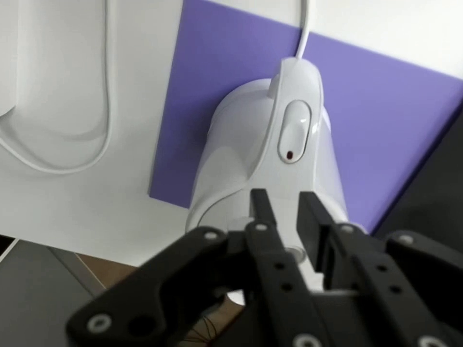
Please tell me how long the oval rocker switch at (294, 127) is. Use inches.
Roughly 1.5 inches

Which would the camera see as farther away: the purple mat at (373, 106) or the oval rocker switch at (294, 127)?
The purple mat

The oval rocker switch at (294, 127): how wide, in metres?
Roughly 0.017 metres

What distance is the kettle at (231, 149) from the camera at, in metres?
Roughly 0.274 metres

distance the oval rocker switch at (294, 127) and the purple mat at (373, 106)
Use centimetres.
Roughly 19.7 centimetres

